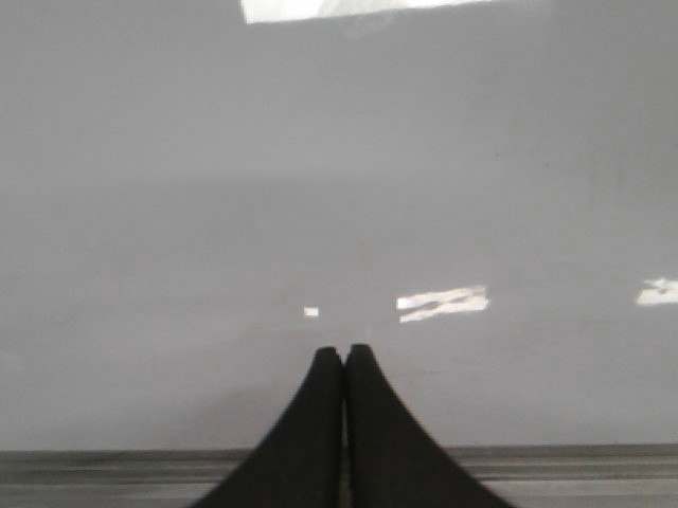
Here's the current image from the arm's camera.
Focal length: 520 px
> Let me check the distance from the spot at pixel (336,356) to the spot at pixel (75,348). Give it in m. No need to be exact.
0.10 m.
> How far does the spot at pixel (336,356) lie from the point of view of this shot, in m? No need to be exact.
0.11 m.
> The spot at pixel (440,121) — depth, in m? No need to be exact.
0.15 m.
